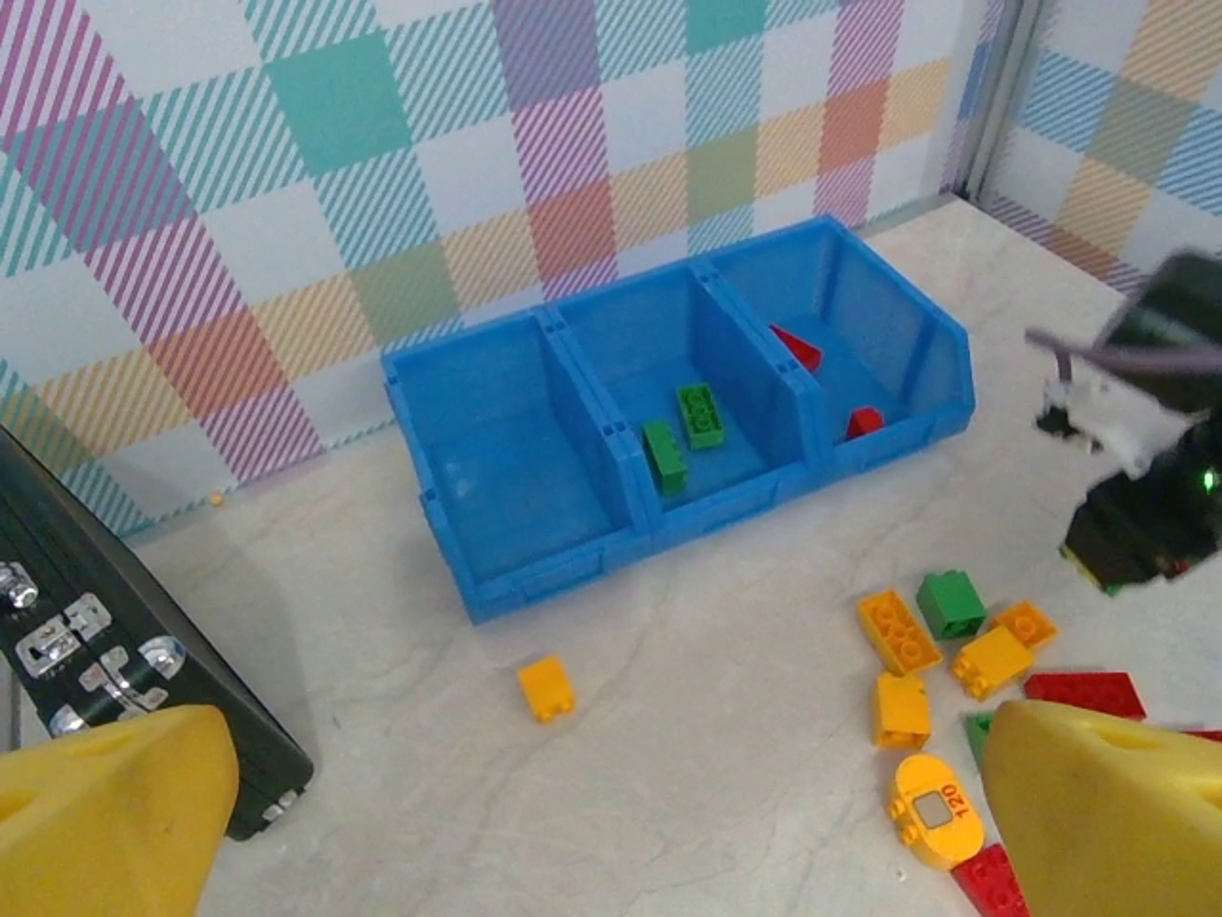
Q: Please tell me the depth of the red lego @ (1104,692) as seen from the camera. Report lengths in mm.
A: 507
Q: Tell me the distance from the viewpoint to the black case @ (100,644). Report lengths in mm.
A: 373
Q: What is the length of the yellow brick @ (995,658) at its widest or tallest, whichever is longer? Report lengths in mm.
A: 48
